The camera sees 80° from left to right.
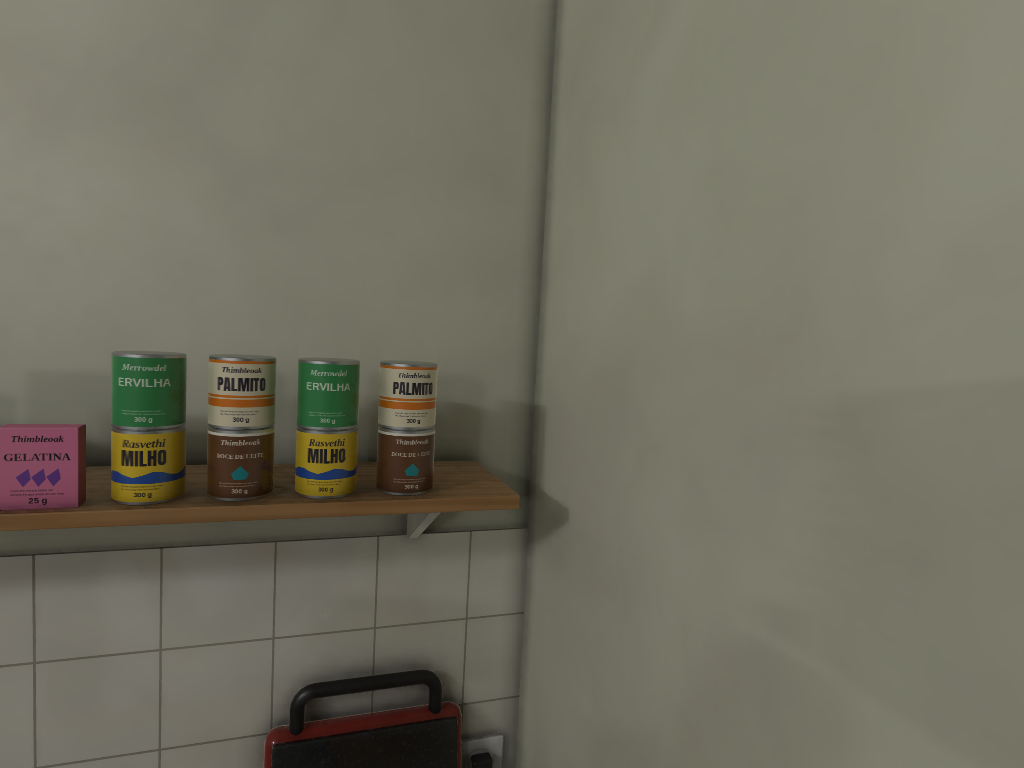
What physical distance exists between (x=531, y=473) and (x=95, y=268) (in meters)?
0.696

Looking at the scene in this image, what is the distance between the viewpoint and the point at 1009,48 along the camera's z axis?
0.338m

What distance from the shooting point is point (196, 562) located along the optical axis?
0.869 m

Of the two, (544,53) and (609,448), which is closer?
(609,448)

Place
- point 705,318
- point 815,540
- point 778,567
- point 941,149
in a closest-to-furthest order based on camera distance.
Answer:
point 941,149
point 815,540
point 778,567
point 705,318

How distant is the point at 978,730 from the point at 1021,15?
39.9 cm

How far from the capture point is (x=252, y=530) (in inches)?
35.24

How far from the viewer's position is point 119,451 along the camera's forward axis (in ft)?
2.130

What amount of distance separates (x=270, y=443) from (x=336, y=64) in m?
0.556

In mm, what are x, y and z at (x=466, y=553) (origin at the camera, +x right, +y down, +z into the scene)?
(-75, 280, 999)

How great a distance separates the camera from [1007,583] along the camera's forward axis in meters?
0.332

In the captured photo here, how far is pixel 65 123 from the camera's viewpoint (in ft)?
2.553

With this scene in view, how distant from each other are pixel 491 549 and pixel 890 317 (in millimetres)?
747

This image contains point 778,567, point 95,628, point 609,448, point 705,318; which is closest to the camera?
point 778,567

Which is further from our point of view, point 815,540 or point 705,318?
point 705,318

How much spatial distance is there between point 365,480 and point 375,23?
0.661 meters

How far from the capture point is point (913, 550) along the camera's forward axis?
1.256 ft

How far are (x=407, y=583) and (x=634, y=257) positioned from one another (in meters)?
0.619

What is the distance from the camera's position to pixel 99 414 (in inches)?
32.25

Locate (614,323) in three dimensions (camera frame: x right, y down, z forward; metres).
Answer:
(0.129, -0.076, 0.762)

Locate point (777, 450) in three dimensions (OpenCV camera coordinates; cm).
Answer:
(21.7, 5.4, 49.5)

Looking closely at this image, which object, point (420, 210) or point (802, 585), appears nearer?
point (802, 585)

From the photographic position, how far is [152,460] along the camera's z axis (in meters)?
0.654
